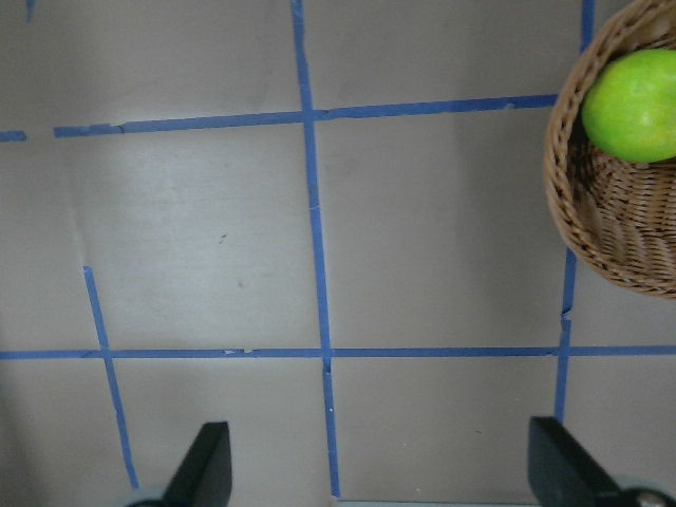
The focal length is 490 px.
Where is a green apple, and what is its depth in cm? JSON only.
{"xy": [638, 105], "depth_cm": 33.8}
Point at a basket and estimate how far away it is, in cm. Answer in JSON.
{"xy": [622, 232], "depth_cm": 42.0}
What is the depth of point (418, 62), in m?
0.418
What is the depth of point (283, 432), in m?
0.548
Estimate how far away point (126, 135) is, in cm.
46.4
